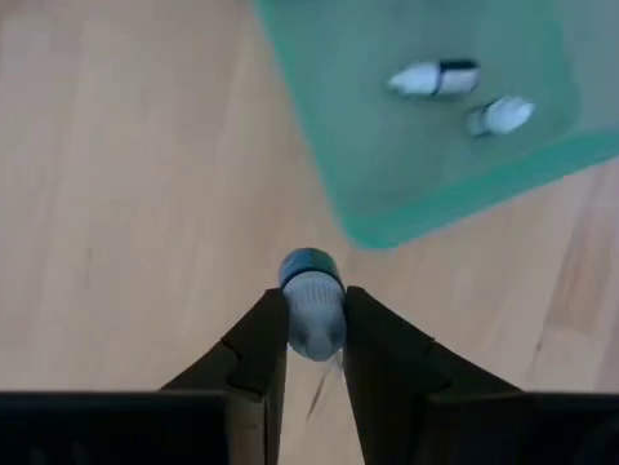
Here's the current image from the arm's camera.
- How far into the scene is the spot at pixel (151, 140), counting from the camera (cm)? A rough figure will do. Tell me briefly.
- Measured from the camera, the spot at pixel (151, 140) is 25 cm away.
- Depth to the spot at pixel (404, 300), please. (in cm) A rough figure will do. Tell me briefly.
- The distance between the lens and the spot at pixel (404, 300) is 28 cm.
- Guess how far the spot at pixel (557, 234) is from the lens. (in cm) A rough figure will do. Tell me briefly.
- The camera is separated from the spot at pixel (557, 234) by 28 cm.
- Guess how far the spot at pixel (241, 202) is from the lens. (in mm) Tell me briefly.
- The camera sees the spot at pixel (241, 202) at a depth of 260 mm.
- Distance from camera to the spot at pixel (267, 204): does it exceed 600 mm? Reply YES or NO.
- NO
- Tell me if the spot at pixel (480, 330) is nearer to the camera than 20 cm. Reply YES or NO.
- NO
